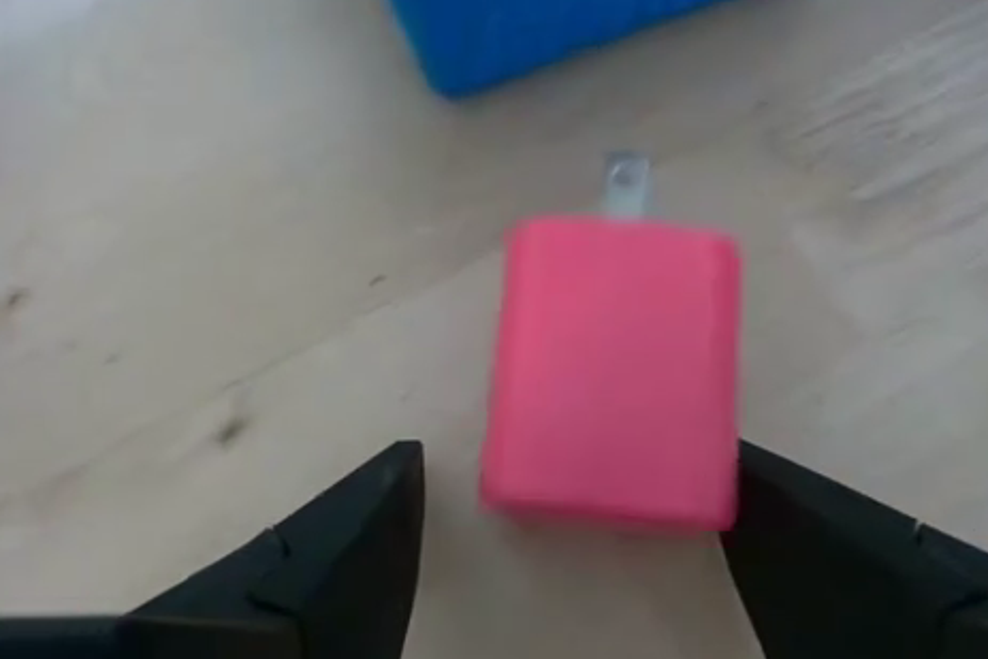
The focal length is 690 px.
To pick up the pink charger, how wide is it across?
About 30 millimeters
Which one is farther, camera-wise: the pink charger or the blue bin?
The blue bin
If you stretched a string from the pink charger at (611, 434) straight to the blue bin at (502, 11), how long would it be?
About 75 millimeters
